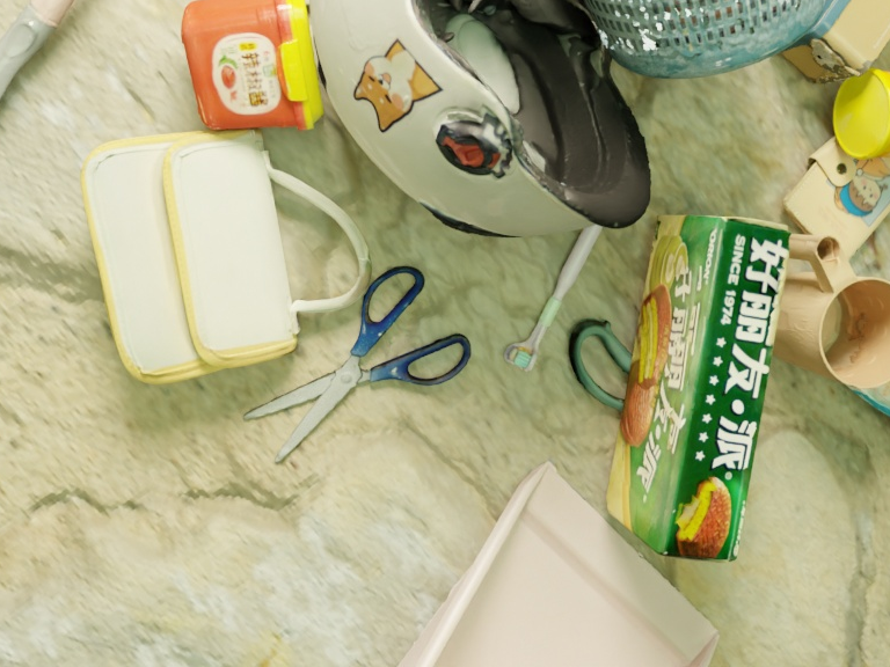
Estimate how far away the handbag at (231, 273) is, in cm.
72.5
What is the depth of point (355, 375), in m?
0.768
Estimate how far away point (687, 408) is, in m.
0.747
